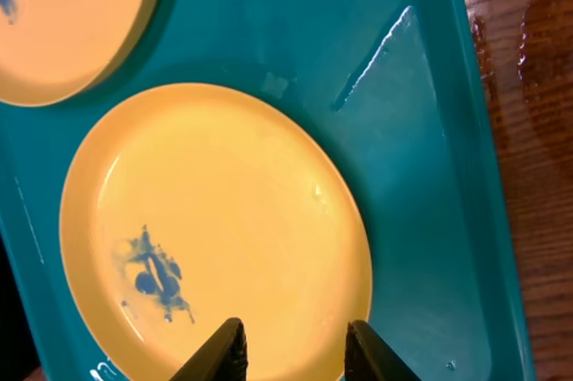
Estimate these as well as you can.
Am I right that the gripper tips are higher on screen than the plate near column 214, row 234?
No.

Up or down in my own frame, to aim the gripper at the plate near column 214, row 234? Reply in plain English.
In the tool frame, pointing straight at the plate near column 214, row 234 requires the gripper to move down.

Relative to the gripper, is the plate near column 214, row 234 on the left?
Yes.

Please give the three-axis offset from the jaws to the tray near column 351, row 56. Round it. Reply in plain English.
Shift 3 cm to the right, 6 cm up and 12 cm forward.

